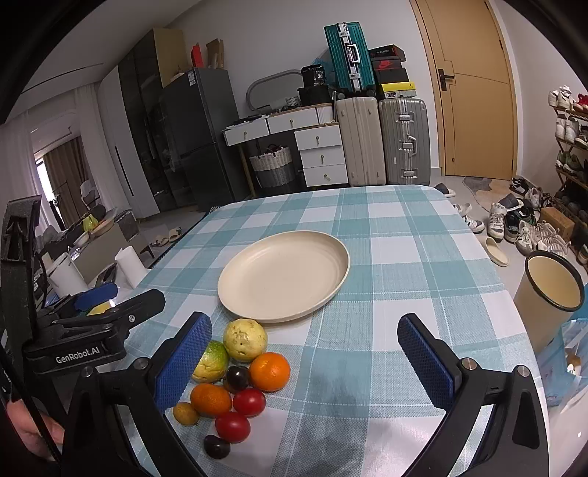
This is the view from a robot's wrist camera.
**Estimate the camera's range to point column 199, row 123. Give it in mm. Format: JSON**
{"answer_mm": 1624}

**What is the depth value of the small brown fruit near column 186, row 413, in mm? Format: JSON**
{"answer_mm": 160}

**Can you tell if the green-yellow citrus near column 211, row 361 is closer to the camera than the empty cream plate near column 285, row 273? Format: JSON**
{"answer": true}

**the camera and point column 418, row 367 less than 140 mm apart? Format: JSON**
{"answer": true}

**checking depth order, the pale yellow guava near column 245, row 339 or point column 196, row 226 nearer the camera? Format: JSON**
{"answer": "pale yellow guava near column 245, row 339"}

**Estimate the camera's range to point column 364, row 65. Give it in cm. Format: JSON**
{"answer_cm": 114.5}

